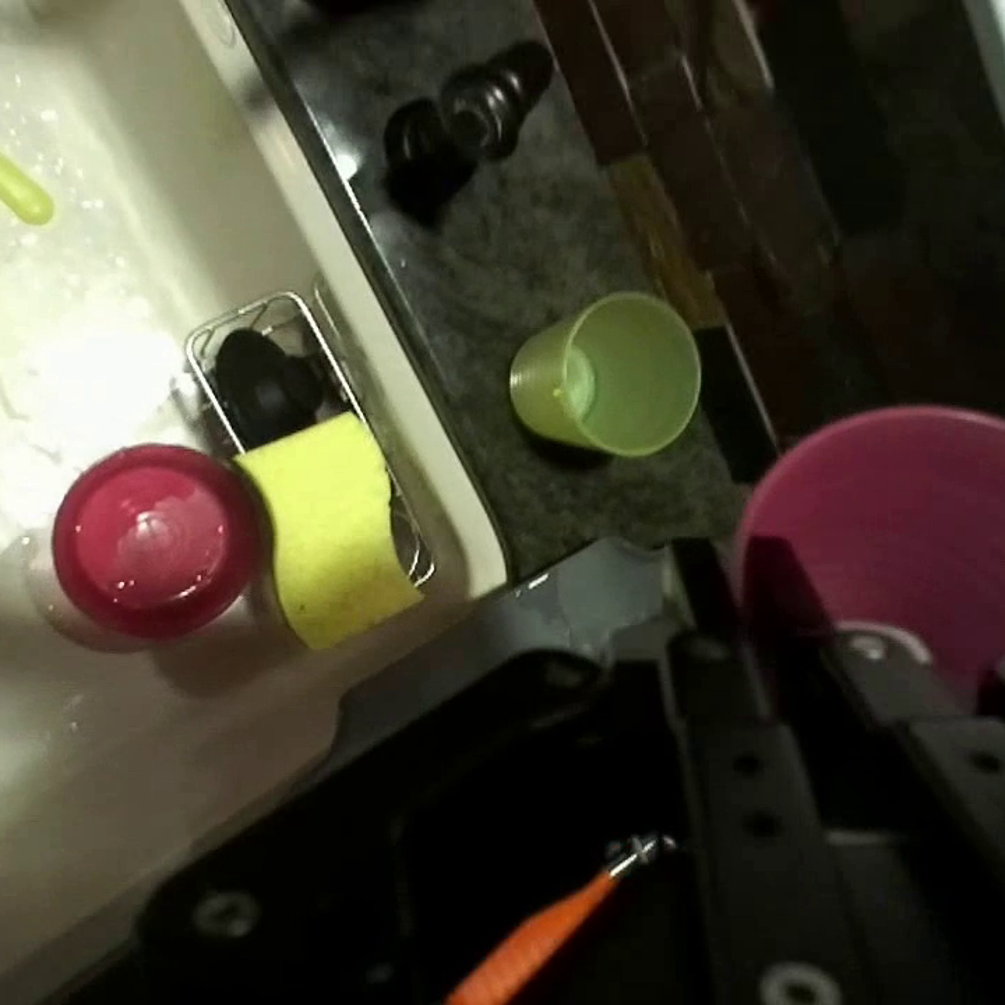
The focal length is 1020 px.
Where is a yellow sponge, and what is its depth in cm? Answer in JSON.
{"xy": [334, 531], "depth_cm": 55.9}
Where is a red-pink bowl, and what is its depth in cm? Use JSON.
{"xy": [154, 543], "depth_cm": 65.5}
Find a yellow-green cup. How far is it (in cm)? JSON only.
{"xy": [613, 377], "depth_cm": 52.3}
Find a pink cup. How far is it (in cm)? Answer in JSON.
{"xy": [993, 543], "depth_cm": 17.9}
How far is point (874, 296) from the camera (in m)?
0.451
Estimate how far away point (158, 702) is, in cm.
65.5
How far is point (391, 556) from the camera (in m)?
0.574
